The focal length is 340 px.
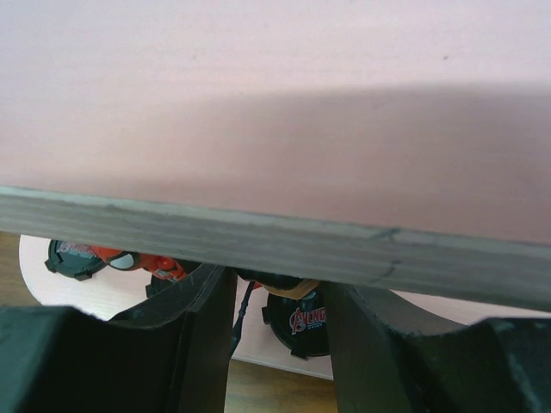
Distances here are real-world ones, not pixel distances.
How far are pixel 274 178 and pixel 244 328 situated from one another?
170 mm

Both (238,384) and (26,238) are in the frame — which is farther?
(26,238)

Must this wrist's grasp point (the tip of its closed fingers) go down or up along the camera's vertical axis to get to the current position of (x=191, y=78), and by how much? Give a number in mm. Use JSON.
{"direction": "up", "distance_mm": 39}

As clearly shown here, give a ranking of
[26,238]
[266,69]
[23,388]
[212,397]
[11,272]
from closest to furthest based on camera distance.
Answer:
[23,388] → [266,69] → [212,397] → [26,238] → [11,272]

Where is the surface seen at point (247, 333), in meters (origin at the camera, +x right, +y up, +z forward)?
(-0.020, -0.069, 0.193)

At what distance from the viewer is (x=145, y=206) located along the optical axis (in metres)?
0.042

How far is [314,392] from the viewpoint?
0.198m

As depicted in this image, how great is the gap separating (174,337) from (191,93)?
4.2 cm

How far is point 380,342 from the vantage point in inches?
2.17

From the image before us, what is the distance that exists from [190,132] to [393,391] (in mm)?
54

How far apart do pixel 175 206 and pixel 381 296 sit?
65 millimetres

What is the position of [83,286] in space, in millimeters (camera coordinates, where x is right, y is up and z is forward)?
(-133, -49, 223)

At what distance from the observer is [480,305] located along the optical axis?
18.0 cm

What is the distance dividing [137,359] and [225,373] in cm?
6.7

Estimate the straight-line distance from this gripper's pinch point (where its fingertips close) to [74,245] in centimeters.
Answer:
16.7

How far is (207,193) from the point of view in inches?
1.67

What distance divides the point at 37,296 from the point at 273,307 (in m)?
0.162

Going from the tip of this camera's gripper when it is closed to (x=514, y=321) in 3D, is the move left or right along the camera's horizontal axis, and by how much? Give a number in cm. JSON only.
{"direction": "right", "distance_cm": 2.5}

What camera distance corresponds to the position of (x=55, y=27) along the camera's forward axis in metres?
0.063

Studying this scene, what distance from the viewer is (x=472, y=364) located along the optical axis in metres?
0.035

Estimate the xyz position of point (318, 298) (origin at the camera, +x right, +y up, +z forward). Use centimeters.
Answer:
(2.0, -4.8, 18.6)

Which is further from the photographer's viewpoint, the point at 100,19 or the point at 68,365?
the point at 100,19

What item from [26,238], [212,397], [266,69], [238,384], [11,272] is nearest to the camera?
[266,69]

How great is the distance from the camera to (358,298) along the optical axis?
0.087 meters

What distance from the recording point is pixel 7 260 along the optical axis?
278 mm

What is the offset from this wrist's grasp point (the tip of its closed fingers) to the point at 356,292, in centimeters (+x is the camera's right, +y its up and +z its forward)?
(2.2, -0.4, -5.7)

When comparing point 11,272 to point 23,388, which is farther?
point 11,272
